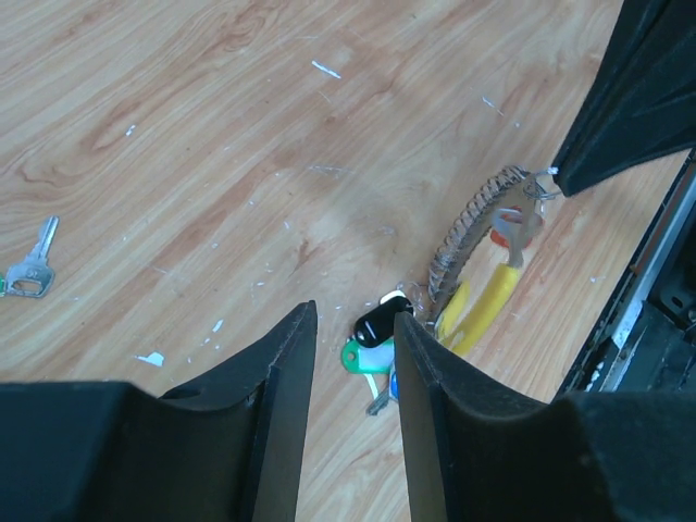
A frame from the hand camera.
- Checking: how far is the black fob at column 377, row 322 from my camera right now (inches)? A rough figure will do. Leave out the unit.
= 11
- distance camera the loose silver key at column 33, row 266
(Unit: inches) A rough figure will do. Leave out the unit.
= 10
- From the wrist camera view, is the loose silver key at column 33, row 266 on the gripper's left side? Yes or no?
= Yes.
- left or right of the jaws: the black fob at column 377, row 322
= right
